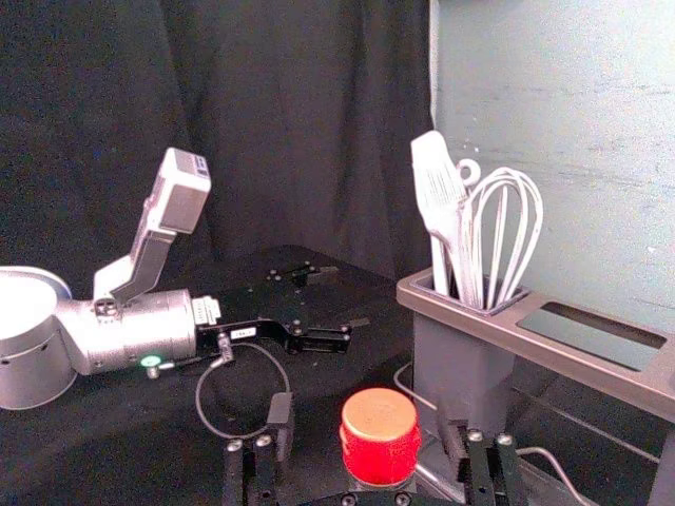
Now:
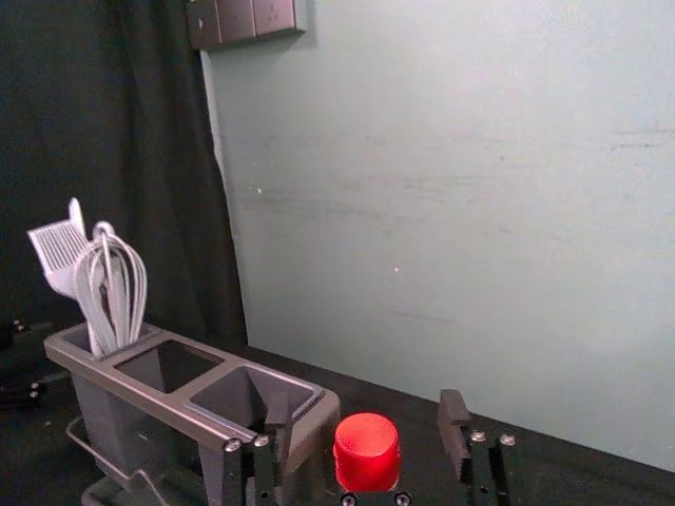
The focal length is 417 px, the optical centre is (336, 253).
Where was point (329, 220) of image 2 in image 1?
[564, 186]
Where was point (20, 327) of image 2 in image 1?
[311, 268]
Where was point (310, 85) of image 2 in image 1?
[568, 25]
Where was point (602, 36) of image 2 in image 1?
out of view
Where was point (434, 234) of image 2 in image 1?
out of view
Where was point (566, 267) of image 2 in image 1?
out of view
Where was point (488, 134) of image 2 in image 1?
out of view
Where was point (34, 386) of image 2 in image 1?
[344, 329]
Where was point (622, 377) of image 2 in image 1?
out of view
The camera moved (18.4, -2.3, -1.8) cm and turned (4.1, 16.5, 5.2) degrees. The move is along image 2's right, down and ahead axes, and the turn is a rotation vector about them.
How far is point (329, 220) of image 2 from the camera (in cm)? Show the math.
Match in image 1: (564, 186)
Lens distortion: small
With the camera's turn undone = (564, 186) rotated by (-4.1, -16.5, -5.2) degrees = (420, 209)
Parallax in x = 420 - 329 = 91 px
Pixels from centre = 420 - 336 = 84 px
Depth = (focal length * move right - pixels from centre * move ahead) / parallax = (417 * 18.4 - 84 * (-1.8)) / 91 = (7672.8 - (-151.2)) / 91 = 7824 / 91 = 86.0 cm
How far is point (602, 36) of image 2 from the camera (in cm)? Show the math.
Match in image 1: out of view, so can't triangulate
Depth by eye ~ 54.2 cm
